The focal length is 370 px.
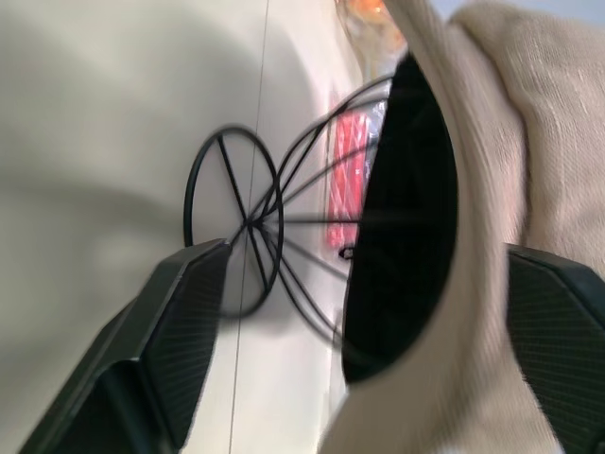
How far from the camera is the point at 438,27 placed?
0.338ft

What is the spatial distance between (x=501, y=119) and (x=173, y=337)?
0.319ft

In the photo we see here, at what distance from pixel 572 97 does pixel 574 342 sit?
0.228ft

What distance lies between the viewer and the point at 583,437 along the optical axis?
2.76 inches

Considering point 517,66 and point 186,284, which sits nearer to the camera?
point 186,284

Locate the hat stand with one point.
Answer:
[285,246]

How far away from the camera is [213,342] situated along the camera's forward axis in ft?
0.28

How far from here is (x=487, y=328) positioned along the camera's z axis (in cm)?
8.5

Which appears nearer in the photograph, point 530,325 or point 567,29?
point 530,325

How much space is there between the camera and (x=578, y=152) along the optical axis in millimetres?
97

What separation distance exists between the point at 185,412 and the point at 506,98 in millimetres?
112

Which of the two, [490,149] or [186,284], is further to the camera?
[490,149]

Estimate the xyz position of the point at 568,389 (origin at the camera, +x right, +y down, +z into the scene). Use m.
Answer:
(0.052, 0.031, 0.071)

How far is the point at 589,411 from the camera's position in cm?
6.8

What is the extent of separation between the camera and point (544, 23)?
111 mm

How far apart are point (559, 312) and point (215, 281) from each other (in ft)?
0.24

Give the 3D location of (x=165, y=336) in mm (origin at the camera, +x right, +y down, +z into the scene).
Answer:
(-23, 19, 64)

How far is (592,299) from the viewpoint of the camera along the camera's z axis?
66 millimetres
